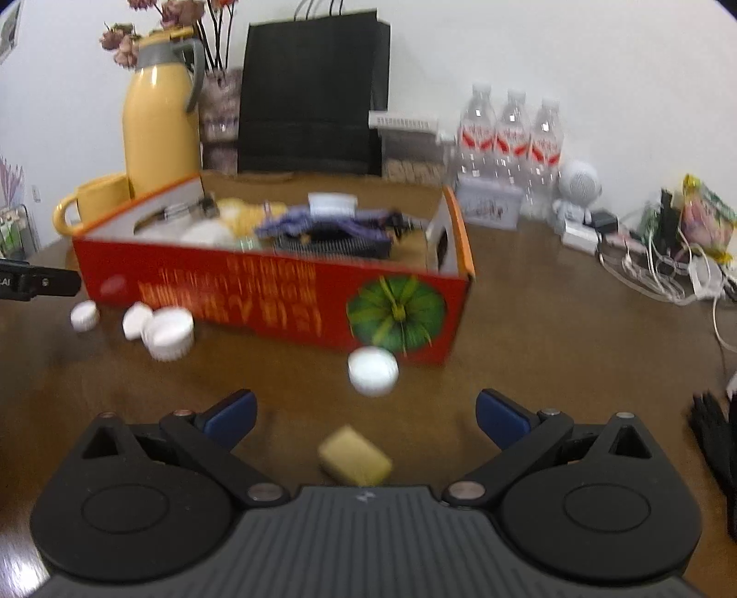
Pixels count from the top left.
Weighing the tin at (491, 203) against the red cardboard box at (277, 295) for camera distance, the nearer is the red cardboard box.
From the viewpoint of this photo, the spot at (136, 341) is 21.8 centimetres away.
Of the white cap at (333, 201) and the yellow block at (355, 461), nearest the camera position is the yellow block.
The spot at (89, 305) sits 23.0 centimetres from the camera.
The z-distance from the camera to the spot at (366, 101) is 42.1 centimetres.
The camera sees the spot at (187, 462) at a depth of 6.6 centimetres.
